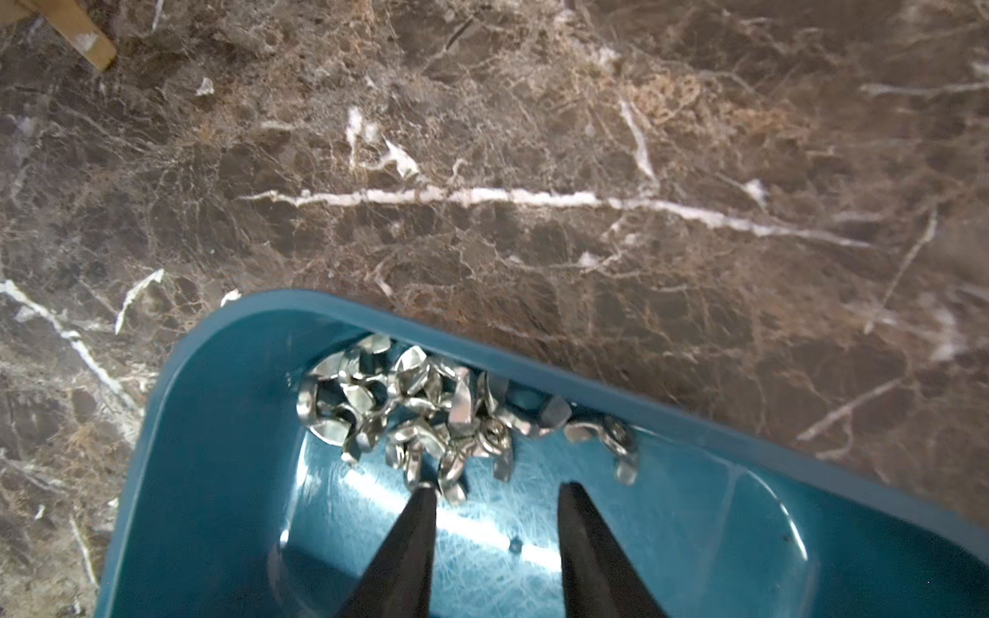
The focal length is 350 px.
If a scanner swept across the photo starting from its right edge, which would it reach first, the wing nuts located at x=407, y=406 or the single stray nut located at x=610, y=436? the single stray nut
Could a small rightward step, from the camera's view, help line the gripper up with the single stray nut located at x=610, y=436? yes
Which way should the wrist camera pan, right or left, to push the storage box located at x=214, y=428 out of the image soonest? right
